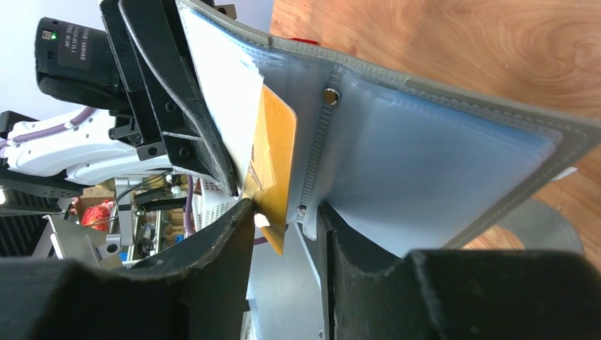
estimated depth of the gold credit card near column 268, row 176: 12.5 centimetres
the gold credit card near column 268, row 176 left/right from fingers: left: 0.6 centimetres
